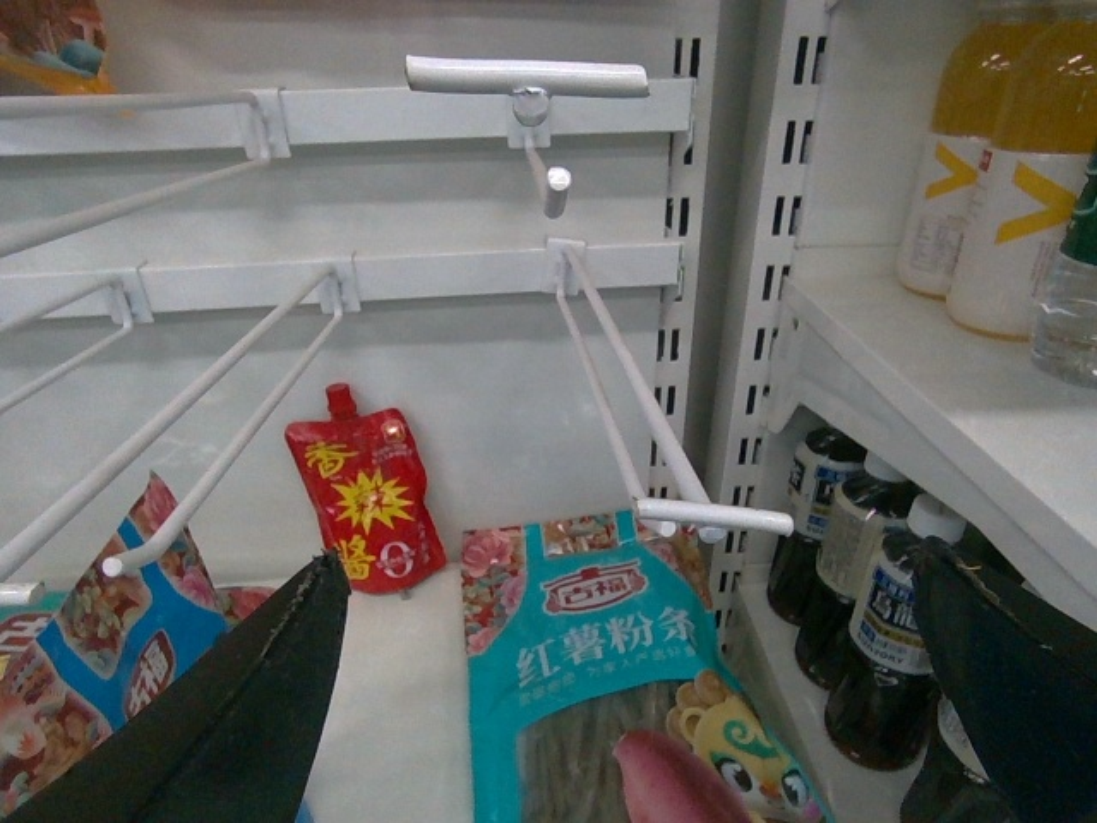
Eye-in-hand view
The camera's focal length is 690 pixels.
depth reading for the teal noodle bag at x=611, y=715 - 41 cm
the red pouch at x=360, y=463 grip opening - 9 cm
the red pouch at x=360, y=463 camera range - 53 cm
